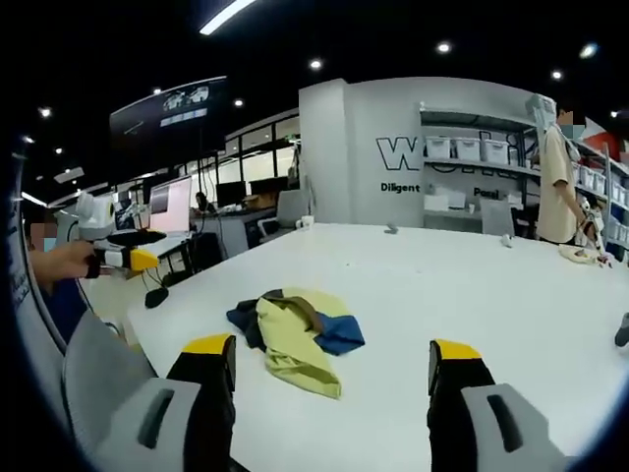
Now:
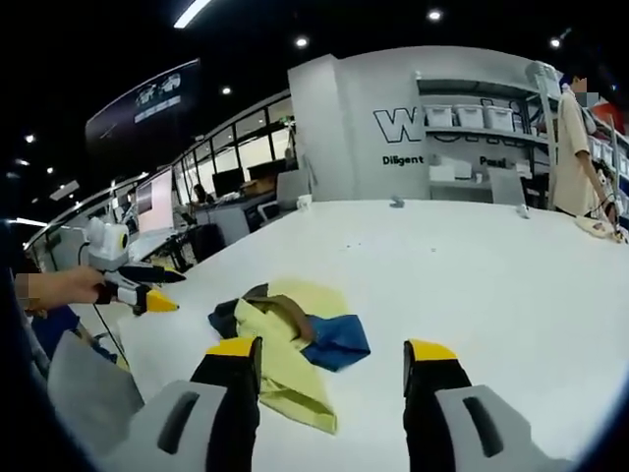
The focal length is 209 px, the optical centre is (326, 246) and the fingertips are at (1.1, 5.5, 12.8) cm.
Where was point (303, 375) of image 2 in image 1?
[316, 356]
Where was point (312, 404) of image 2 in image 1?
[322, 377]
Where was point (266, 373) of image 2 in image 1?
[286, 353]
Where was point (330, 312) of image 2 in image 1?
[334, 312]
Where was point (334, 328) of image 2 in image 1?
[336, 324]
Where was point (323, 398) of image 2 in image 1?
[332, 371]
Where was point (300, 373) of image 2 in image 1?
[313, 354]
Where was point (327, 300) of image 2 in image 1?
[331, 303]
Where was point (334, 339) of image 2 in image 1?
[337, 332]
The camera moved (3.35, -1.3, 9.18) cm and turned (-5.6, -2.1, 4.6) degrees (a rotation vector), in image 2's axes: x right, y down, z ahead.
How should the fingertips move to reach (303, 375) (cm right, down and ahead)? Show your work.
Match in image 1: (316, 356)
Lens distortion: too large to triangulate
Depth ≈ 20.5 cm
Right of the camera ≈ -2.6 cm
Down from the camera ≈ 14.8 cm
Offset = (right, down, depth) - fingertips = (-2.6, 14.8, 20.5) - (1.1, 5.5, 12.8) = (-3.7, 9.3, 7.7) cm
Between the fingers? no
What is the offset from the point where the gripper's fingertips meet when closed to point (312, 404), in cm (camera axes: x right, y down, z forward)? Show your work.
Match in image 1: (322, 377)
Lens distortion: too large to triangulate
Depth ≈ 17.9 cm
Right of the camera ≈ -1.5 cm
Down from the camera ≈ 17.3 cm
Offset = (right, down, depth) - fingertips = (-1.5, 17.3, 17.9) - (1.1, 5.5, 12.8) = (-2.6, 11.8, 5.1) cm
Between the fingers? no
